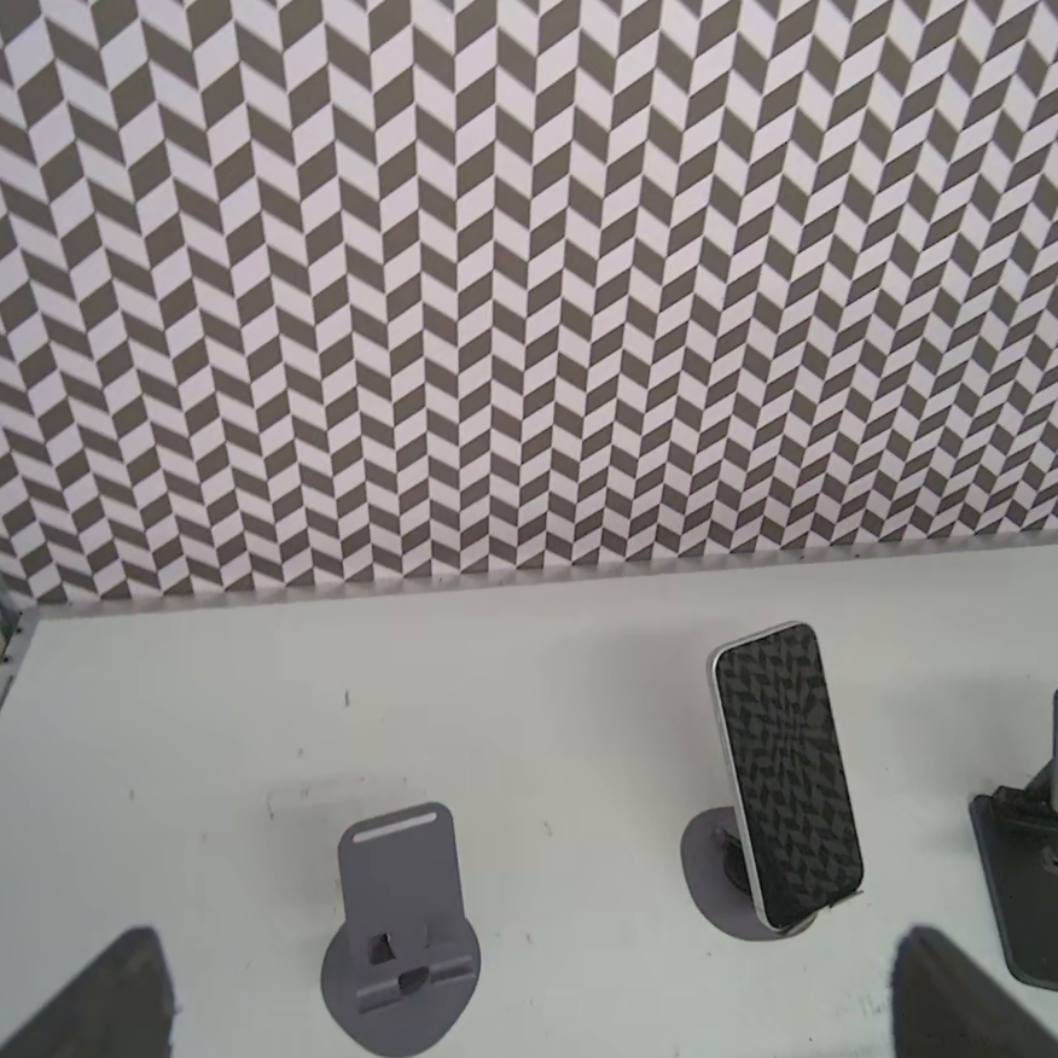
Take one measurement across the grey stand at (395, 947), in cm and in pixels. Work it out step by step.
Real span: about 12.4 cm
Opposite edges: (368, 820), (419, 1053)
Span in the image = sqrt((419 - 368)^2 + (1053 - 820)^2) = 239 px
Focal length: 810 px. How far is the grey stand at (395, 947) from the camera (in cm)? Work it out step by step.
Depth = focal length * real span / span in the image = 810 * 12.4 / 239 = 42.0 cm
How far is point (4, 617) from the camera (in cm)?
66.2
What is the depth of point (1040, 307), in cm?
62.3
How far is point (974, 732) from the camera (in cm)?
58.2
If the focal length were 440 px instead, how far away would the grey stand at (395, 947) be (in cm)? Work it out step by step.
Depth = focal length * real span / span in the image = 440 * 12.4 / 239 = 22.8 cm
